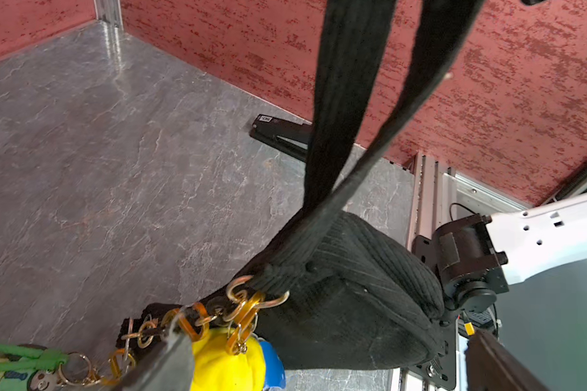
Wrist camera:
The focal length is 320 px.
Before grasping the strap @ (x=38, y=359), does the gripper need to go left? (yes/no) yes
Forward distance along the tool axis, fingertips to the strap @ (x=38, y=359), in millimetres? 123 millimetres
